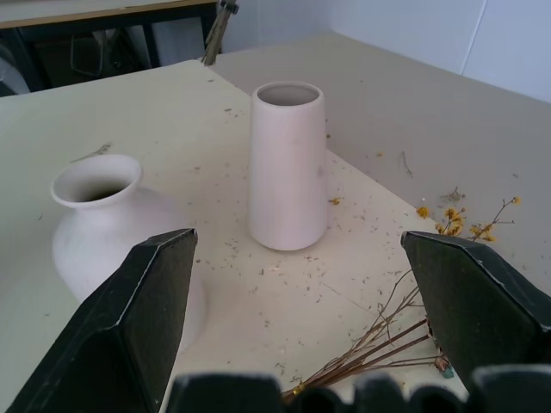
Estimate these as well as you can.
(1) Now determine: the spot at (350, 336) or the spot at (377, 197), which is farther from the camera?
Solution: spot at (377, 197)
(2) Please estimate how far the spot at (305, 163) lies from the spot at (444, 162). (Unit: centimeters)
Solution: 27.3
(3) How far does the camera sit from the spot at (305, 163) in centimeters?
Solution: 27.4
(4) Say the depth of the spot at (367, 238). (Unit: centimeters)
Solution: 34.7
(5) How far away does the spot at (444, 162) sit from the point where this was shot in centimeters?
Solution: 45.4
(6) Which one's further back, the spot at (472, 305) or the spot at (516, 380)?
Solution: spot at (472, 305)
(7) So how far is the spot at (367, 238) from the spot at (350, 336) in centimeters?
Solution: 11.2
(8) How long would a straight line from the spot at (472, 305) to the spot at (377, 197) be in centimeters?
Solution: 33.4
